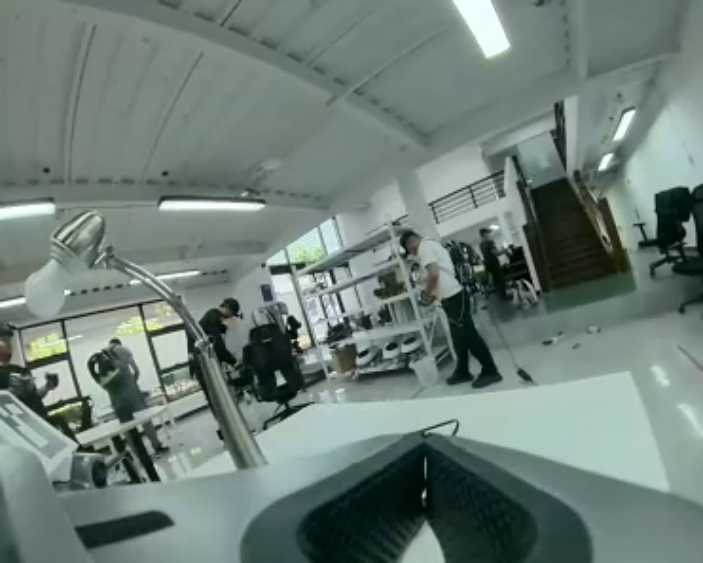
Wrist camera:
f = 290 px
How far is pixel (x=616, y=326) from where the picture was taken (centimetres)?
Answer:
205.4cm
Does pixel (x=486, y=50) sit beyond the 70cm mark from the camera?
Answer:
Yes
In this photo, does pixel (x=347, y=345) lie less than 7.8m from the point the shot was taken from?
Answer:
Yes
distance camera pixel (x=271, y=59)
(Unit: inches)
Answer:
69.0in
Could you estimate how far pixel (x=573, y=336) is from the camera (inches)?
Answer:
93.2in
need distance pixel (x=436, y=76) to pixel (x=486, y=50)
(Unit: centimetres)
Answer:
87.7cm
